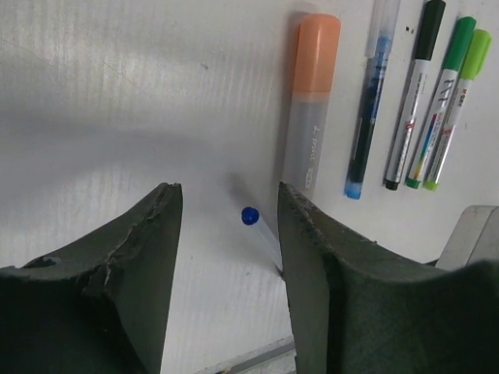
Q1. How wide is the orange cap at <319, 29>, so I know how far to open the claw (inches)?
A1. I'd estimate 0.8 inches.

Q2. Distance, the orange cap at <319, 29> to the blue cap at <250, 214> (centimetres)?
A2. The distance is about 10.5 centimetres.

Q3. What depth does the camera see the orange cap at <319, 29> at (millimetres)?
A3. Looks like 194 millimetres.

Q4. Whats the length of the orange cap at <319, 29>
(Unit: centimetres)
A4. My estimate is 4.0 centimetres.

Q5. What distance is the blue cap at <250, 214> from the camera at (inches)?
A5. Maybe 8.3 inches.

